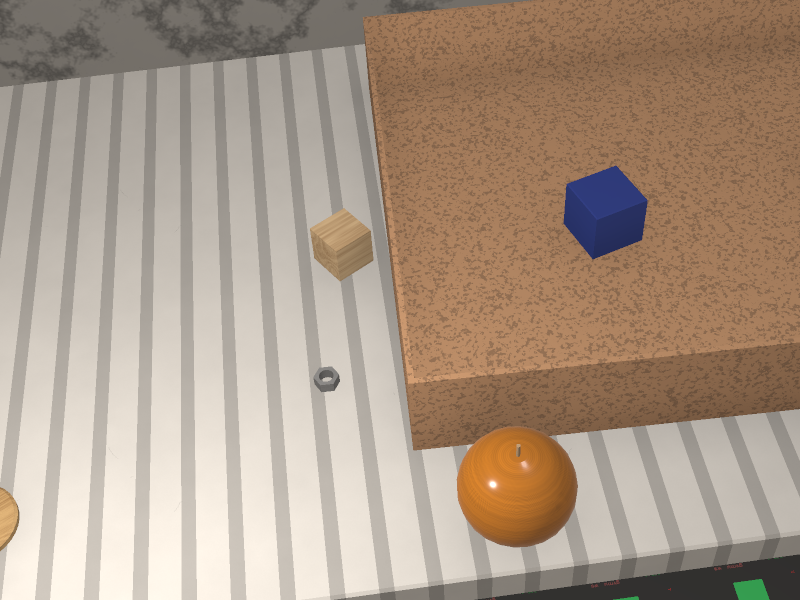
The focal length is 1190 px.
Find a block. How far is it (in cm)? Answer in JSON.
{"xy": [604, 212], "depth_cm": 89.0}
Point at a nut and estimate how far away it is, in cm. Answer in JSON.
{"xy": [324, 374], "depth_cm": 85.7}
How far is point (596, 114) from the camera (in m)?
1.033
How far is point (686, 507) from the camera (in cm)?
77.3
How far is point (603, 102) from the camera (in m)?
1.043
